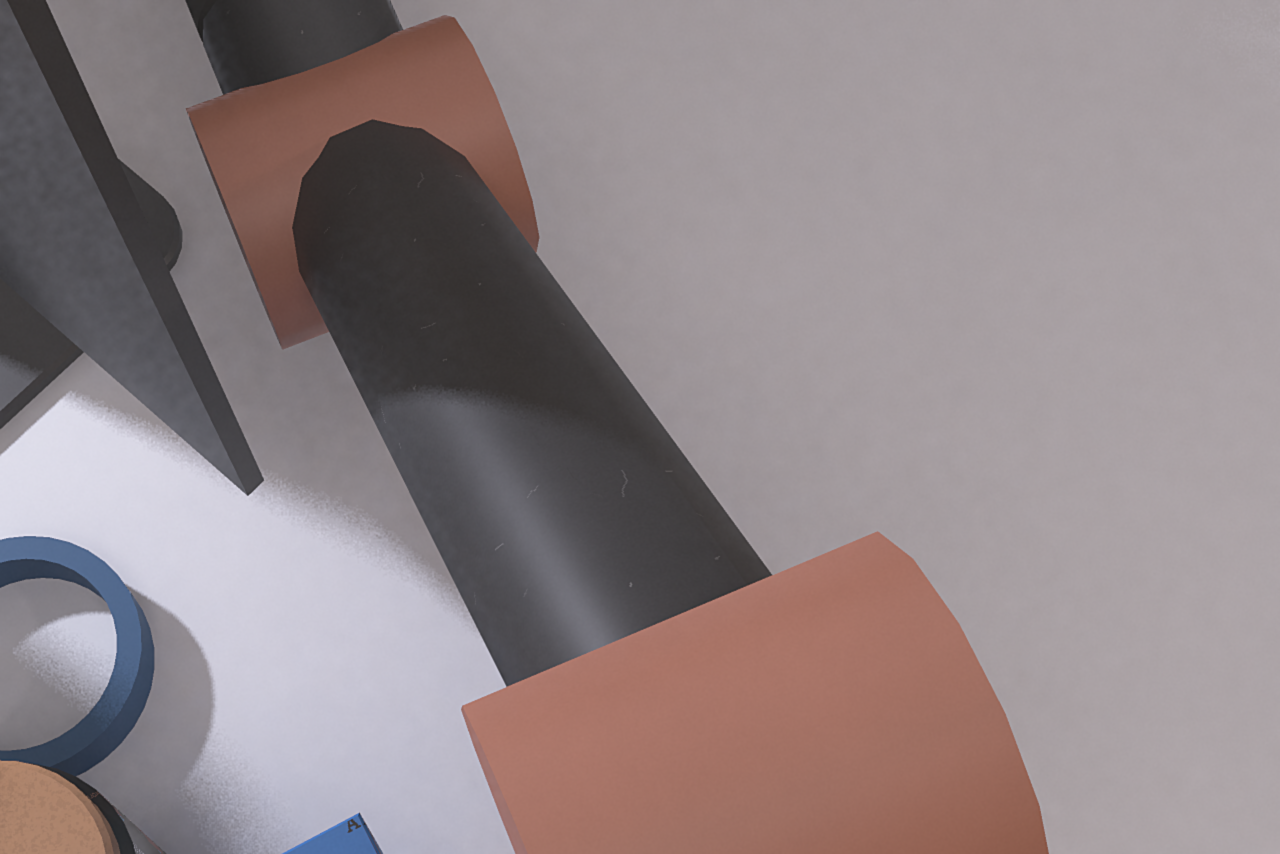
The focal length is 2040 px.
I'd like the distance from the camera to the surface at <180, 419>. Answer in inches. About 27.0 in.
I'd like the distance from the camera to the surface at <607, 754>. Answer in inches. About 14.7 in.
I'd like the distance from the camera to the surface at <507, 492>. Answer in inches. About 18.4 in.
I'd like the distance from the camera to the surface at <1093, 426>. Answer in inches. About 33.3 in.
I'd like the distance from the camera to the surface at <712, 367>. Answer in inches. About 33.7 in.
